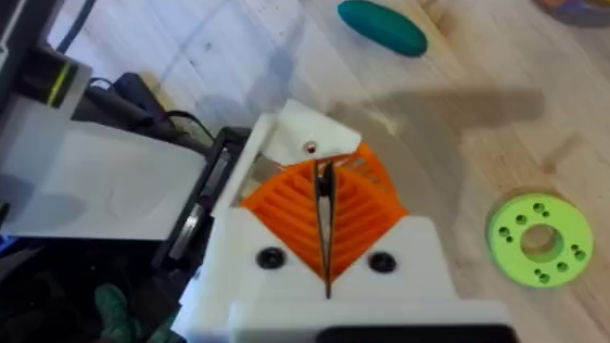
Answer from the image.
The span of the dark green vegetable from edge to edge is 0.034 meters.
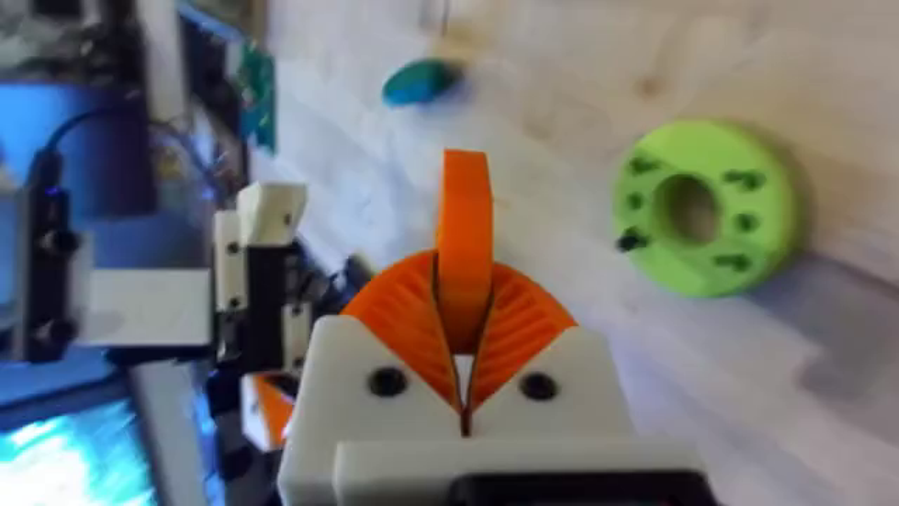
The span of the vegetable from edge to edge is 0.034 meters.
